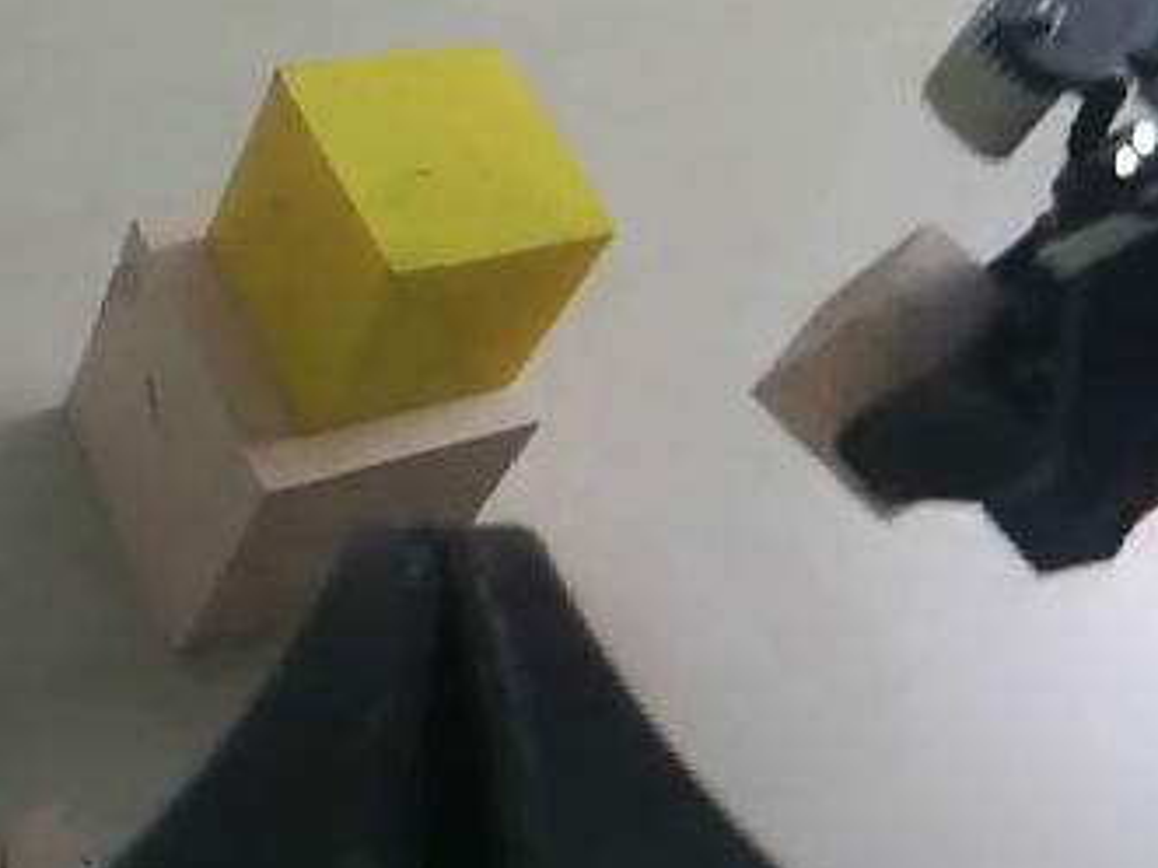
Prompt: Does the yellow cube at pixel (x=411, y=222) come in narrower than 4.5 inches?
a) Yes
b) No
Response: a)

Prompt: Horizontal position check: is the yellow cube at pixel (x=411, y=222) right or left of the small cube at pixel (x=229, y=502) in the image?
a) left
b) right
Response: b)

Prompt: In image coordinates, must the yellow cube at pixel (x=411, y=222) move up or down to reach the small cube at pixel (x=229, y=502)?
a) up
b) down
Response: b)

